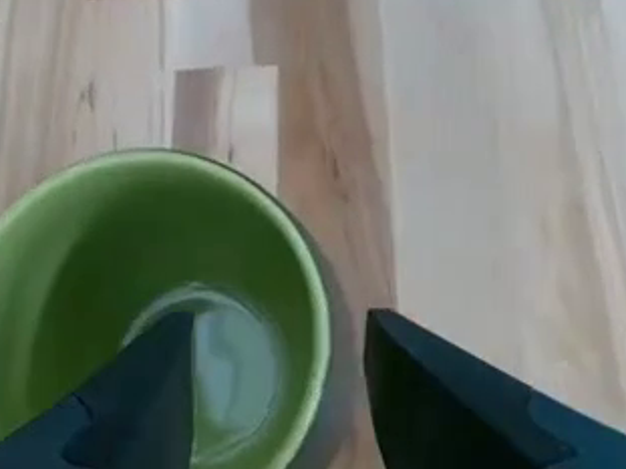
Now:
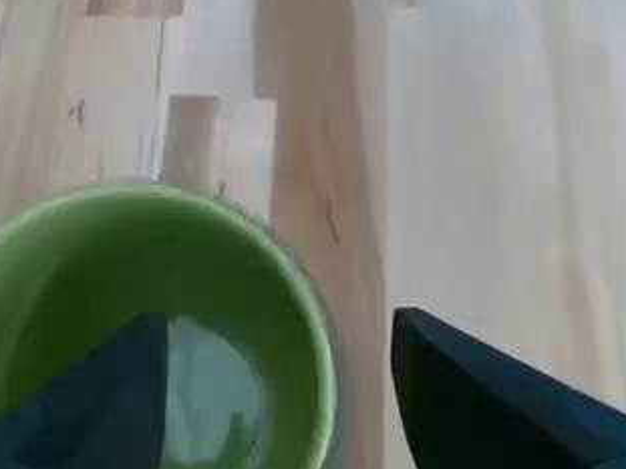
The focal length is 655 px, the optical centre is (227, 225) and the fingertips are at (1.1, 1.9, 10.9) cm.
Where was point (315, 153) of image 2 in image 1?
[317, 112]
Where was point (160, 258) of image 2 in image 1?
[174, 222]
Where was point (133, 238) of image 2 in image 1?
[143, 208]
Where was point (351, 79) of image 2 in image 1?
[347, 39]
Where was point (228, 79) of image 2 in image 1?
[228, 50]
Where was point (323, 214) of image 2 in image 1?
[330, 170]
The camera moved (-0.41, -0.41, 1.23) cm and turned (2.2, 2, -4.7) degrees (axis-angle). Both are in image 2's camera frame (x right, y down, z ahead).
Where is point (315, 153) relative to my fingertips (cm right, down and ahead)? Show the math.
Same point in image 1: (317, 112)
Lens distortion: small
Without the rotation = (317, 112) rotated by (-2.2, -2, 4.7) degrees = (301, 145)
Parallax in x = 301 - 315 = -14 px
Pixels from centre = 301 - 227 = 74 px
Depth = (focal length * move right - pixels from centre * move ahead) / parallax = (655 * (-0.41) - 74 * 1.23) / (-14) = (-268.55 - 91.02) / (-14) = -359.57 / (-14) = 25.7 cm
Right of the camera = (x - centre x) * depth / focal length = (315 - 227) * 25.7 / 655 = 3.5 cm
Down from the camera = (y - centre y) * depth / focal length = (153 - 225) * 25.7 / 655 = -2.8 cm
From the fingertips = (right, down, depth) - fingertips = (3.5, -2.8, 25.7) - (1.1, 1.9, 10.9) = (2.4, -4.7, 14.8) cm
Between the fingers? no
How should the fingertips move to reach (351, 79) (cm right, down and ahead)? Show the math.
Same point in image 1: (347, 39)
Lens distortion: small
Without the rotation = (347, 39) rotated by (-2.2, -2, 4.7) degrees = (336, 76)
Parallax in x = 336 - 351 = -15 px
Pixels from centre = 336 - 227 = 109 px
Depth = (focal length * move right - pixels from centre * move ahead) / parallax = (655 * (-0.41) - 109 * 1.23) / (-15) = (-268.55 - 134.07) / (-15) = -402.62 / (-15) = 26.8 cm
Right of the camera = (x - centre x) * depth / focal length = (351 - 227) * 26.8 / 655 = 5.1 cm
Down from the camera = (y - centre y) * depth / focal length = (79 - 225) * 26.8 / 655 = -6.0 cm
From the fingertips = (right, down, depth) - fingertips = (5.1, -6.0, 26.8) - (1.1, 1.9, 10.9) = (4.0, -7.9, 15.9) cm
Between the fingers? no
